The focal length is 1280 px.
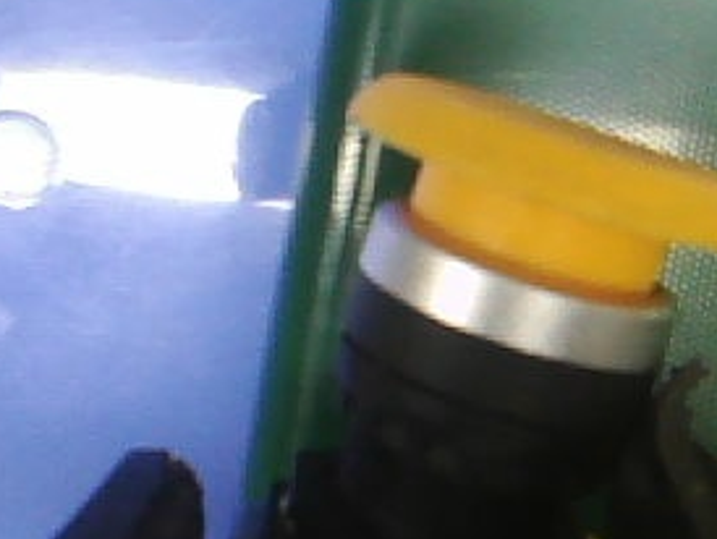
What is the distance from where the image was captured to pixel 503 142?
0.11 metres

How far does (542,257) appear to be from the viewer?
113mm

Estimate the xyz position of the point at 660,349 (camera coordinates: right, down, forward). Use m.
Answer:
(0.028, 0.007, 0.118)

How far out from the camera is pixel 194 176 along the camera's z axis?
0.23 meters

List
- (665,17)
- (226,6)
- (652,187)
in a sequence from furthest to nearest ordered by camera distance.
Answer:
(226,6)
(665,17)
(652,187)

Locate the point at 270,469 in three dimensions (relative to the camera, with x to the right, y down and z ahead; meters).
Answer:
(-0.012, 0.027, 0.176)

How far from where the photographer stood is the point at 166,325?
9.08 inches

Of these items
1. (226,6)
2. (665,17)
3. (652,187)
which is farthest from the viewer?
(226,6)

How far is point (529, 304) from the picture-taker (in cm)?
10.9

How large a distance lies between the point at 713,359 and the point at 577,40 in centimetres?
4.5

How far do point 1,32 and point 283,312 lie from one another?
8.6cm

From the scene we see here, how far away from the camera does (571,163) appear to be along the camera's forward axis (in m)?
0.11

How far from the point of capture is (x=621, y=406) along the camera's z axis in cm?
11.5

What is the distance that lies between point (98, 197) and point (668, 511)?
145mm

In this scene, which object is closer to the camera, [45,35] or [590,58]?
[590,58]

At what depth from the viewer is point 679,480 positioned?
0.355 ft

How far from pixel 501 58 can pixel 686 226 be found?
56 millimetres

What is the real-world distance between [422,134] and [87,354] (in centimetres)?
13.1

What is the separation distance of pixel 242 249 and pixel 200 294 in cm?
1.1

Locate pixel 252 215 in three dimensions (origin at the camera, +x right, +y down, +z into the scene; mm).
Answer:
(-19, -10, 228)

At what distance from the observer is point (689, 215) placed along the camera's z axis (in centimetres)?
11.1

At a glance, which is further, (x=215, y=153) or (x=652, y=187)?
(x=215, y=153)

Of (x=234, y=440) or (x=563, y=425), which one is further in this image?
(x=234, y=440)
